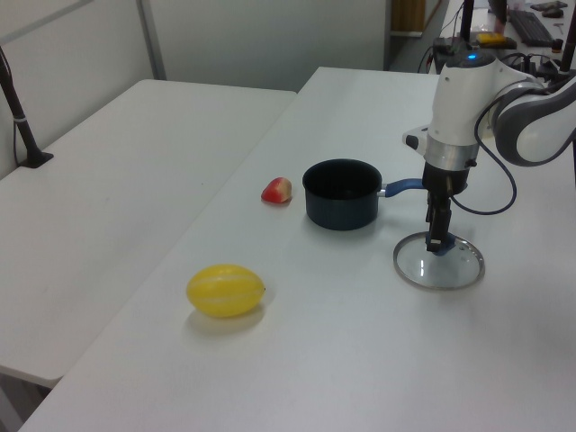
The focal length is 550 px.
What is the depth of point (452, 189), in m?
0.93
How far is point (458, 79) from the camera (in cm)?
82.1
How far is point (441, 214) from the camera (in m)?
0.93
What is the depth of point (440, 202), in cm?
95.1
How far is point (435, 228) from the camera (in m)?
0.94
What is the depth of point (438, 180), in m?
0.93
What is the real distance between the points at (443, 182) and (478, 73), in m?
0.19
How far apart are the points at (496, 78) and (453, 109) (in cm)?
7.6
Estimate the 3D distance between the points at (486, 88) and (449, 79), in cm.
5.6
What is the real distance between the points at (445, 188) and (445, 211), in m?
0.04
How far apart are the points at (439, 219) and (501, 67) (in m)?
0.26
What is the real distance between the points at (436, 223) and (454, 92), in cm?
22.7
